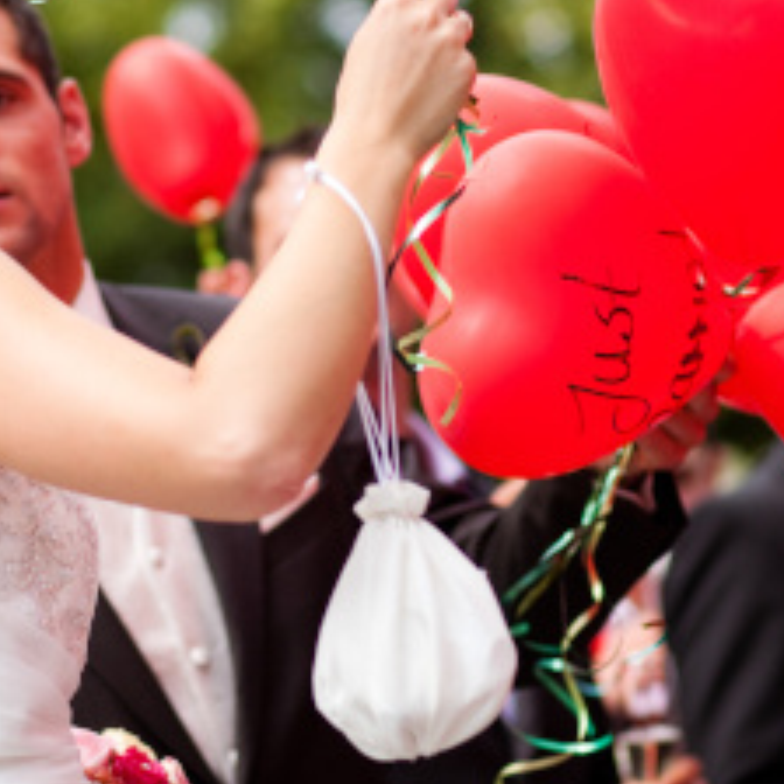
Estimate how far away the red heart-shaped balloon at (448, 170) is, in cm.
296.7
